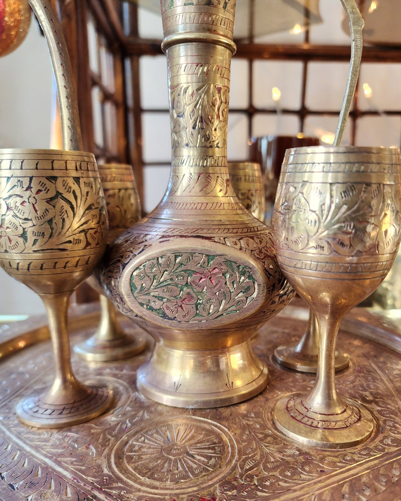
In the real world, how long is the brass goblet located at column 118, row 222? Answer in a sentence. The object referred to as the brass goblet located at column 118, row 222 is roughly 112 mm long.
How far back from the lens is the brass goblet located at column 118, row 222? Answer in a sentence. The estimated depth of the brass goblet located at column 118, row 222 from the camera is 315 mm.
